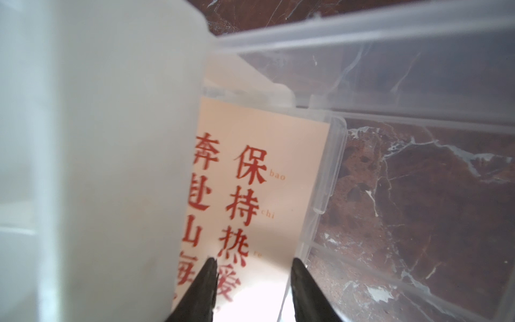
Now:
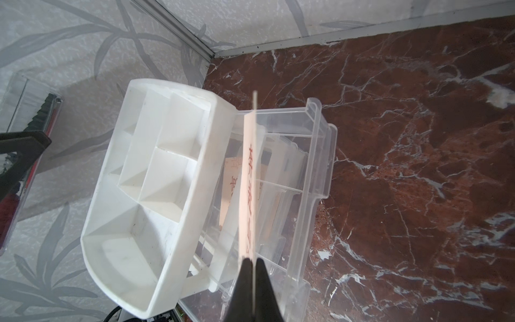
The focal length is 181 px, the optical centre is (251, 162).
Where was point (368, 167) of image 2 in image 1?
[487, 158]
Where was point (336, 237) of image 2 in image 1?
[404, 273]
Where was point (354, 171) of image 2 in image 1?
[450, 164]
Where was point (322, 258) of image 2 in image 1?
[375, 298]
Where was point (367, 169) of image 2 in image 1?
[483, 163]
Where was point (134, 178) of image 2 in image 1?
out of view
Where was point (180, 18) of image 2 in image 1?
out of view
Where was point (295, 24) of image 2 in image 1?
out of view
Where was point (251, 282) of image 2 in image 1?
on the gripper
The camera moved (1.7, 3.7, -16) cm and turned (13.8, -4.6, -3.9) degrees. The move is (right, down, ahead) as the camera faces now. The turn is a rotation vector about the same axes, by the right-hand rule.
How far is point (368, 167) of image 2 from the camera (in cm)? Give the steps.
Match in image 1: (487, 158)
Lens distortion: small
With the camera's turn undone = (487, 158) rotated by (-13.8, 4.6, 3.9) degrees = (540, 224)
Disparity in x = 540 - 368 = 172 px
Pixels from centre = 540 - 251 = 289 px
Depth = (focal length * move right - pixels from centre * move ahead) / disparity = (181 * 1.7 - 289 * (-16)) / 172 = (307.7 - (-4624)) / 172 = 4931.7 / 172 = 28.7 cm
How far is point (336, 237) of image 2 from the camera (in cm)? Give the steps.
Match in image 1: (404, 273)
Lens distortion: small, but non-square pixels can throw off triangulation
Estimated depth ~ 29.7 cm
